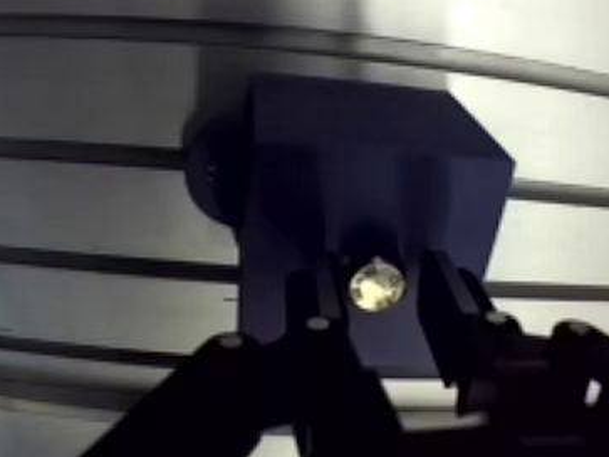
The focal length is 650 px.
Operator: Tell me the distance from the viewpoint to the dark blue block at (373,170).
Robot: Its depth is about 17 cm.
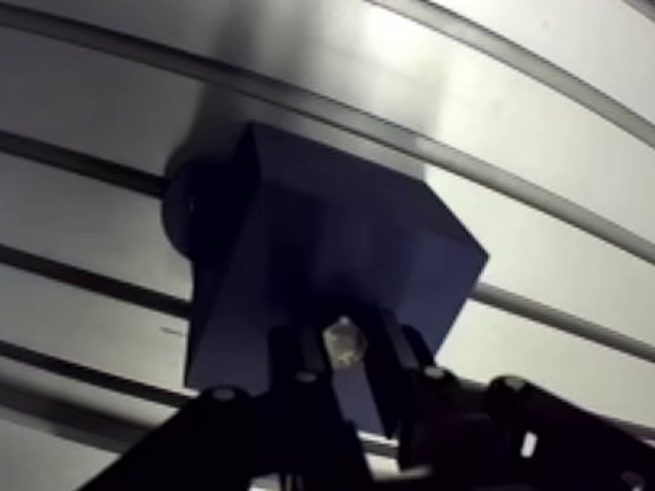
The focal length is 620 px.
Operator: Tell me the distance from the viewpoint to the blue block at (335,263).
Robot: Its depth is about 17 cm.
